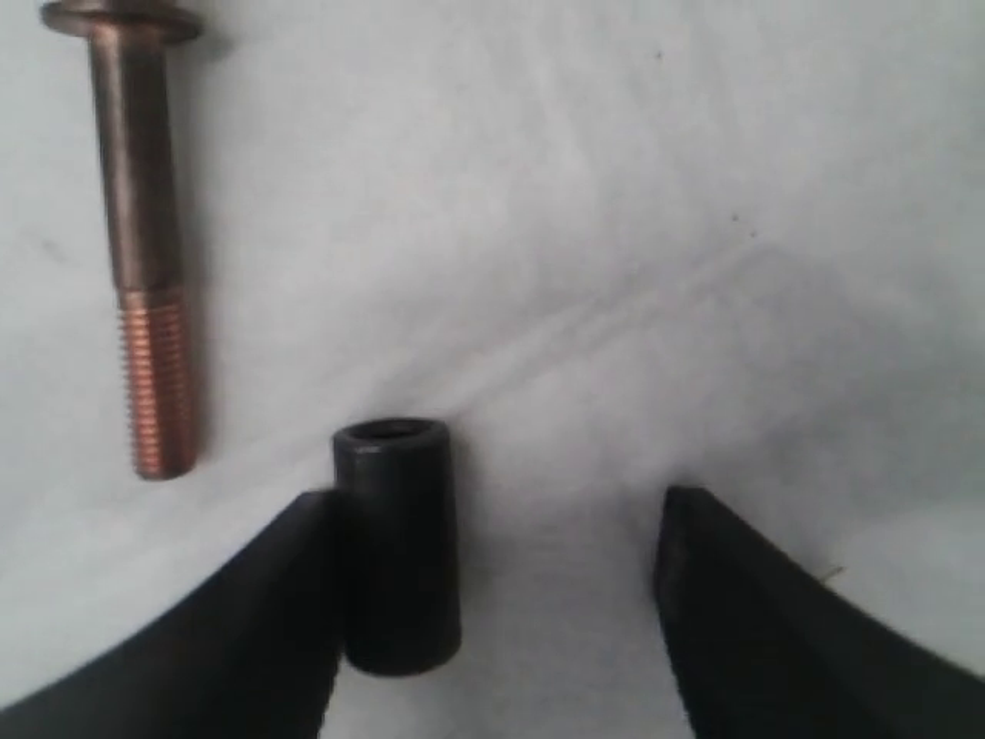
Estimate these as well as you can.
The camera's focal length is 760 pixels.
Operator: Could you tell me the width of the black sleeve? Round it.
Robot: 2 centimeters
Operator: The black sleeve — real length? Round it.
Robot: 4 centimeters
